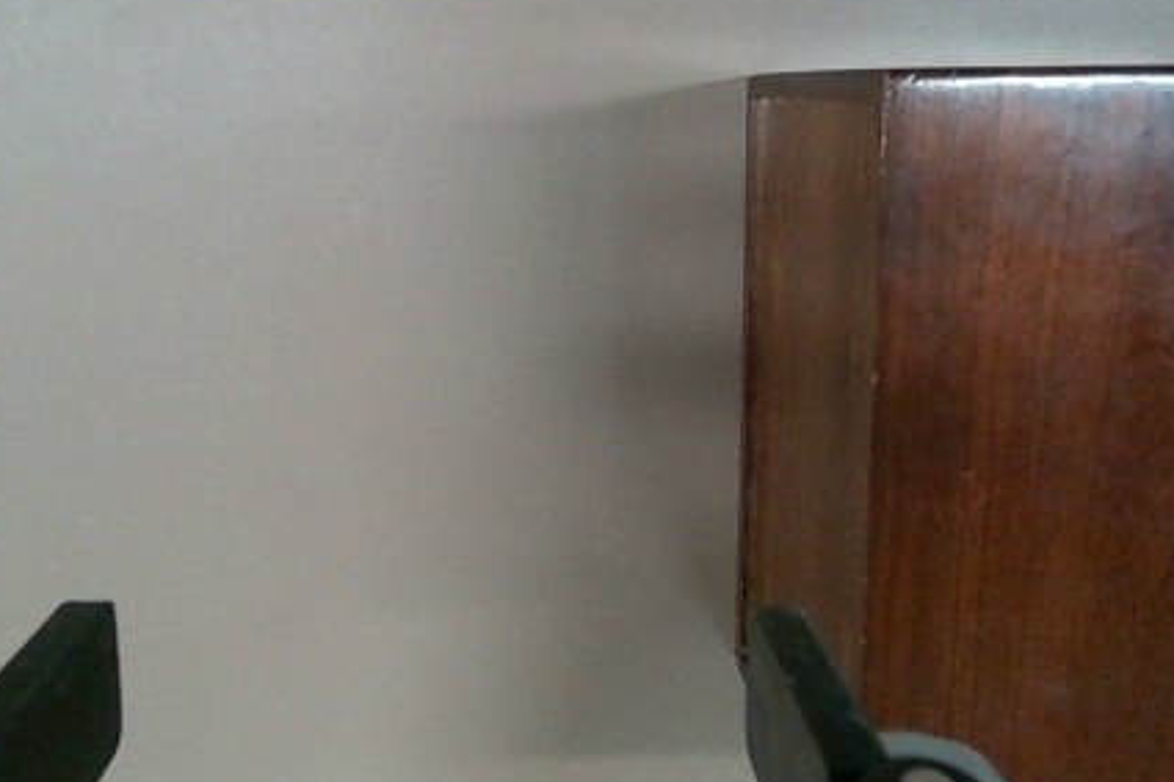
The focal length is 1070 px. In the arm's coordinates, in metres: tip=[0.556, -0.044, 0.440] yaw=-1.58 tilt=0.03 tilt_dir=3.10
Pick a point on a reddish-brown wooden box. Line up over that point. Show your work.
Reddish-brown wooden box: pixel (1059, 308)
Spot straight below the gripper: (484, 275)
Offset right in the image: about 0.218 m
Offset up in the image: about 0.012 m (measured in the arm's xy plane; from this camera angle, the point appears below the landing spot)
Image right, in the arm's axes = (cos(yaw), sin(yaw)) = (cos(-1.58), sin(-1.58)) = (-0.009, -1.000)
Image up, in the arm's axes = (-sin(yaw), cos(yaw)) = (1.000, -0.009)
Move = offset right * image right + offset up * image up = 0.218 * (-0.009, -1.000) + 0.012 * (1.000, -0.009) = (0.010, -0.218) m
New position = tip + move = (0.556, -0.044) + (0.010, -0.218) = (0.566, -0.262) m
Distance to move = sqrt(0.010^2 + (-0.218)^2) = 0.218 m
Already lined up (within 0.02 m)? 0.218 >= 0.02, so no
